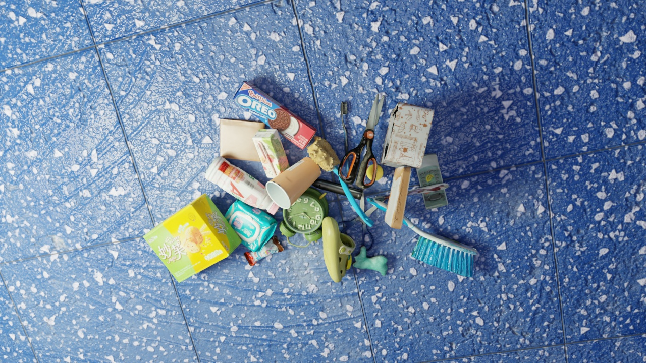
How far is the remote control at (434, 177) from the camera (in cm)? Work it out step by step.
Edge pixels: (424, 155), (437, 207)
True size across the view ≈ 13.2 cm
Apparent size = √((437 - 424)² + (207 - 155)²) = 54 px
Focal length ≈ 460 px
Depth = focal length · true size / apparent size = 460 · 13.2 / 54 = 112.4 cm
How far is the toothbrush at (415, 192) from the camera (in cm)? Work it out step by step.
Edge pixels: (374, 198), (449, 185)
True size across the view ≈ 18.4 cm
Apparent size = √((449 - 374)² + (198 - 185)²) = 76 px
Depth = focal length · true size / apparent size = 460 · 18.4 / 76 = 111.4 cm
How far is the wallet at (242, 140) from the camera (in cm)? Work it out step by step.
Edge pixels: (219, 126), (265, 126)
True size across the view ≈ 11.2 cm
Apparent size = 265 - 219 = 46 px
Depth = focal length · true size / apparent size = 460 · 11.2 / 46 = 112.0 cm
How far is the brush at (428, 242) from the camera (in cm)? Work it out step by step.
Edge pixels: (367, 199), (477, 253)
True size across the view ≈ 30.3 cm
Apparent size = √((477 - 367)² + (253 - 199)²) = 123 px
Depth = focal length · true size / apparent size = 460 · 30.3 / 123 = 113.3 cm
